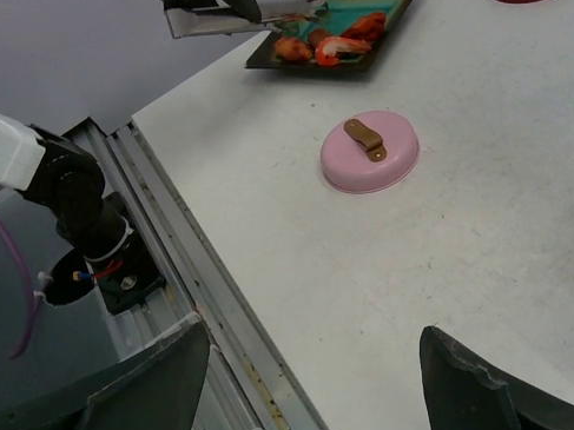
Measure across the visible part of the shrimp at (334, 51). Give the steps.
Physical size ≈ 6.7 cm
Endpoints: (316, 51), (367, 51)
Size in pixels = 367 − 316 = 51 px
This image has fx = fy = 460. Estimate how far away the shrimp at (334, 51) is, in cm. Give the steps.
Depth = focal length × physical size / size in pixels = 460 × 6.7 / 51 = 60.4 cm
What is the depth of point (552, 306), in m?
0.365
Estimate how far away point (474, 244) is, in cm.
41.7
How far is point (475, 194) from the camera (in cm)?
44.7
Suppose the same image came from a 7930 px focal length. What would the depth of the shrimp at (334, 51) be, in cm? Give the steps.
Depth = focal length × physical size / size in pixels = 7930 × 6.7 / 51 = 1041.8 cm
